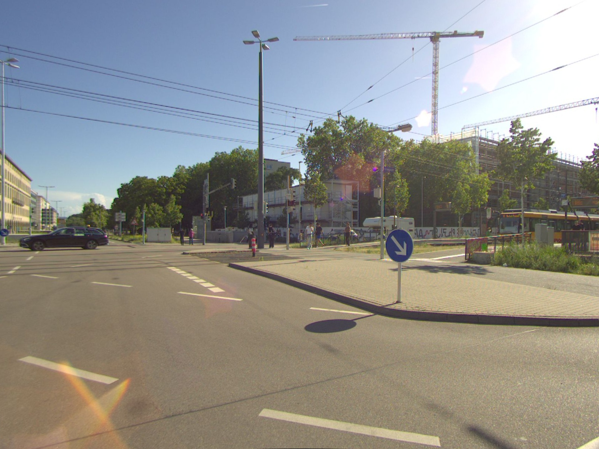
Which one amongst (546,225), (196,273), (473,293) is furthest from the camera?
(546,225)

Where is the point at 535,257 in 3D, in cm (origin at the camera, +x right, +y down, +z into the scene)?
(920, 125, 1421)

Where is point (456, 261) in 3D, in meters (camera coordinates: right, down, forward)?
(6.09, 1.39, 14.21)

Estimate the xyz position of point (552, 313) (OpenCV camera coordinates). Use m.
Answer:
(4.04, 1.37, 5.82)

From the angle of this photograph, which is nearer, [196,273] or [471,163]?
[196,273]

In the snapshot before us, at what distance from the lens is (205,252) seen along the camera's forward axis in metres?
18.3

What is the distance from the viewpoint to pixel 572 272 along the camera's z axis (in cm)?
1189

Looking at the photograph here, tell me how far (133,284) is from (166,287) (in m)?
0.87

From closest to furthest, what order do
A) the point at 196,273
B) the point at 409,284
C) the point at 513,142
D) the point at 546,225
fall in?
1. the point at 409,284
2. the point at 196,273
3. the point at 513,142
4. the point at 546,225

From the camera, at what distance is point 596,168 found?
21838 mm

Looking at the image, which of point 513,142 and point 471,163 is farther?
point 471,163

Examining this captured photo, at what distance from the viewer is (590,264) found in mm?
12701

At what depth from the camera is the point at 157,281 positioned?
886 cm

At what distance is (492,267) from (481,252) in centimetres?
287

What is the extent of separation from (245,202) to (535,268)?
68285 millimetres

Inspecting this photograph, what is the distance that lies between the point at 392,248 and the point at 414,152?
204 feet

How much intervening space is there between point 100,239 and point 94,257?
11.8 m

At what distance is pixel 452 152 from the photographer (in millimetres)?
66879

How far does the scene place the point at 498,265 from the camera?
1323cm

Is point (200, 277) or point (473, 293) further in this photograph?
point (200, 277)

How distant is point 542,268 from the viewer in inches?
522

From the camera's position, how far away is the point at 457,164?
68.8m

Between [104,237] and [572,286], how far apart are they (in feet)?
86.5
